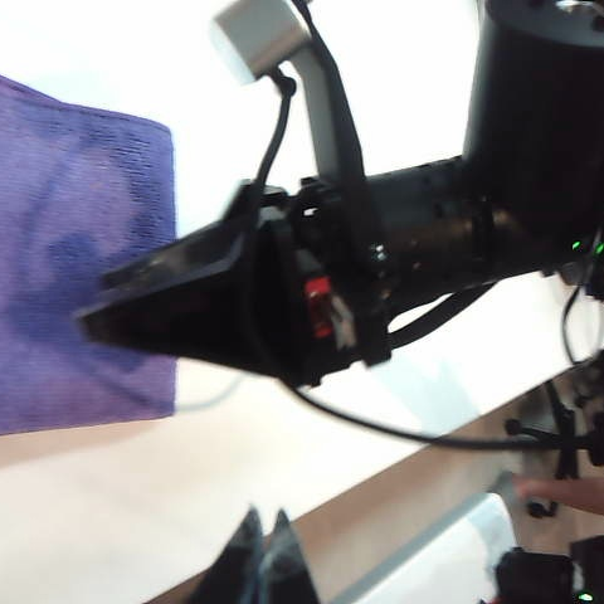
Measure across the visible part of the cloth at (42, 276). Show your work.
Real span ≈ 15.3 cm
Opposite edges: (42, 93), (42, 429)
Span in the image = 429 - 93 = 336 px
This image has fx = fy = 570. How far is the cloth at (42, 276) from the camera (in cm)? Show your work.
Distance from the camera = focal length · real span / span in the image = 570 · 15.3 / 336 = 26.0 cm
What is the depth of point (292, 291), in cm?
19.3
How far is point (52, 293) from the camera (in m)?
0.25
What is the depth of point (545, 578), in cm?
53.5
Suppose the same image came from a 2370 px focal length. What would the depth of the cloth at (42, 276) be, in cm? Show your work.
Distance from the camera = focal length · real span / span in the image = 2370 · 15.3 / 336 = 107.9 cm
